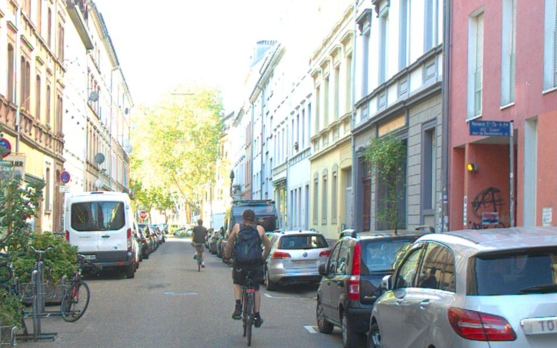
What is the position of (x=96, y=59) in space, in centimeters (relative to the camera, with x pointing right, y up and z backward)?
(-1243, 748, -6451)

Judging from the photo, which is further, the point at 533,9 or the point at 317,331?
the point at 533,9

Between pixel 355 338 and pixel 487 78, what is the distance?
8.48 m

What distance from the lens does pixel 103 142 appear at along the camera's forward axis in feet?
233

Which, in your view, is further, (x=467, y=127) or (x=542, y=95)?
(x=467, y=127)

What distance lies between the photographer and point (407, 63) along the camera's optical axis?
2700 cm

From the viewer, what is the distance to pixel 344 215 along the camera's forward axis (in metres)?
36.1

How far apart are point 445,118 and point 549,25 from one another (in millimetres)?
5649

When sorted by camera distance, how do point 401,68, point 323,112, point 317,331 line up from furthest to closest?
point 323,112, point 401,68, point 317,331

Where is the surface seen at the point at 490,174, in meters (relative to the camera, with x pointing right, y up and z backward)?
(4.44, -0.01, -20.49)

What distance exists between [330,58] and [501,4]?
830 inches

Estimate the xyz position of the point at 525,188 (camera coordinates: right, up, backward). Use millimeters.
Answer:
(4333, -245, -17187)

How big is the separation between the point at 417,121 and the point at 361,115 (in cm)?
762

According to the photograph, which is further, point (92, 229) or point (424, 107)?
point (92, 229)

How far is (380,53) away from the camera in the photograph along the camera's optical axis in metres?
30.0

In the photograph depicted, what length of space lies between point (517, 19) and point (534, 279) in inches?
455

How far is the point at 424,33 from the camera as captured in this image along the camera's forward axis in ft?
80.5

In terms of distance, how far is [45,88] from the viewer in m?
40.0

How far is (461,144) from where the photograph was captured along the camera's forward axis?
21374mm

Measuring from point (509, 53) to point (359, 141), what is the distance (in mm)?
14484

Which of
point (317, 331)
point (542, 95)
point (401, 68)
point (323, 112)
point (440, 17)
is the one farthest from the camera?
point (323, 112)

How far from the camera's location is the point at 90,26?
59.7 metres

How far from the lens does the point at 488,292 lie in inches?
293
